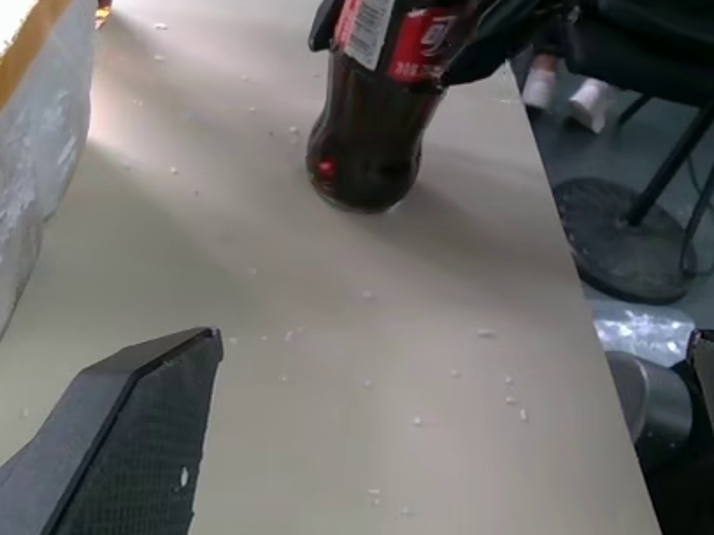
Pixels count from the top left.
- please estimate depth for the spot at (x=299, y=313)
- 27 centimeters
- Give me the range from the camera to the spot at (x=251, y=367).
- 25 centimeters
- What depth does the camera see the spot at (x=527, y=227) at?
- 35 centimeters
